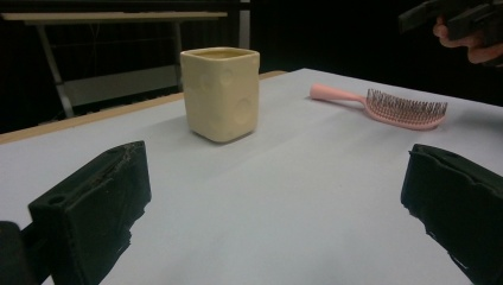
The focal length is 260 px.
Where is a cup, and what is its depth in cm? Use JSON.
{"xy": [222, 96], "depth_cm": 30.5}
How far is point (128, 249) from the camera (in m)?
0.192
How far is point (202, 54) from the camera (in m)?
0.352
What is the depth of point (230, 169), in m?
0.291
